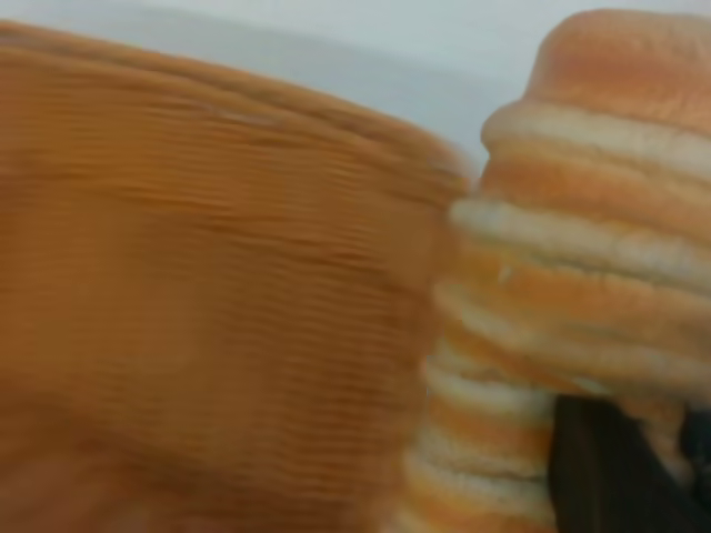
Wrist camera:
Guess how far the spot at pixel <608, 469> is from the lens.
9.6 cm.

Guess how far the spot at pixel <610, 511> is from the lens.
8.7 cm.

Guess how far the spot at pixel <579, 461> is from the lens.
10.2 cm.

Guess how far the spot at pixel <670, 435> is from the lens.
11.3 cm.

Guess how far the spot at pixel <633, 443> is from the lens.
10.3 cm.

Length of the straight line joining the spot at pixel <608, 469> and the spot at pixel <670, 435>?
2.4 cm.

